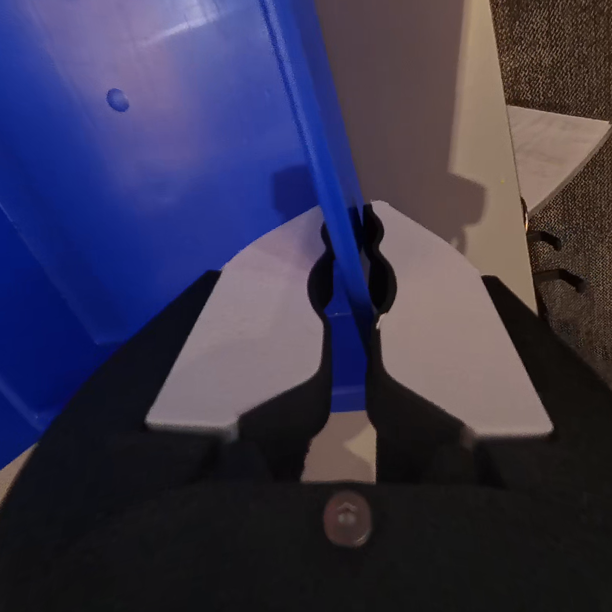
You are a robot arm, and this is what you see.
Which sits further from the lens, the spot at (227,84) or the spot at (273,257)? Use a full sentence.
When the spot at (273,257) and the spot at (227,84) are compared by camera distance, the farther is the spot at (227,84).

I need to know: is the spot at (405,413) nearer the camera than the spot at (396,45) is? True or false?
true

Tell me the distance from the camera to the spot at (383,104). In centimetres, please. Use a full sentence.
Measured from the camera, the spot at (383,104) is 15.3 centimeters away.

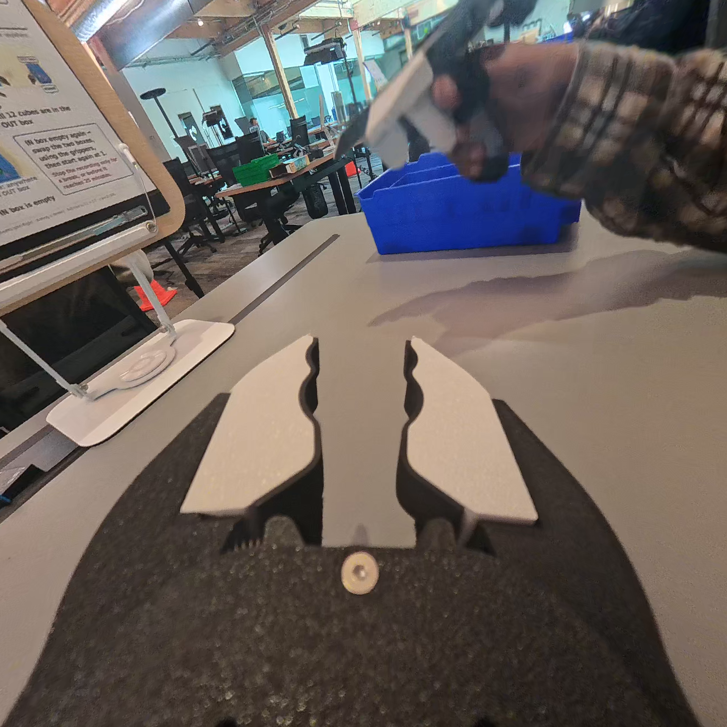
Which sits further from the lens, the spot at (580,95) or the spot at (417,484)? Use a full sentence.
When the spot at (417,484) and the spot at (580,95) are compared by camera distance, the farther is the spot at (580,95).

I need to know: is the spot at (381,421) nearer the camera than the spot at (158,490) is? True or false?
false

Tell me the distance from the camera to the spot at (679,158). In centimetres, please. Use a full sentence.
Measured from the camera, the spot at (679,158) is 22.5 centimeters away.

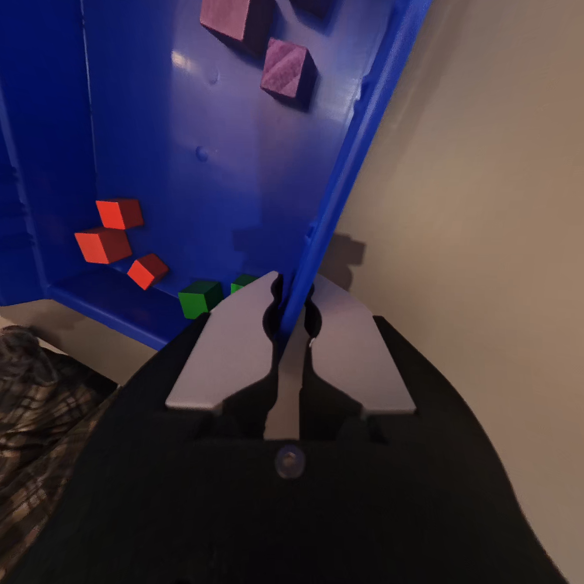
Which sits further from the lens, the spot at (553,330) or the spot at (300,92)? Use a full sentence.
When the spot at (300,92) and the spot at (553,330) are compared by camera distance, the farther is the spot at (553,330).

I need to know: is the spot at (148,418) nearer the camera than the spot at (416,55) is? True or false?
true

Tell me the distance from the camera to the spot at (523,409). In centimetres, please. Use a full sentence.
Measured from the camera, the spot at (523,409) is 19.0 centimeters away.

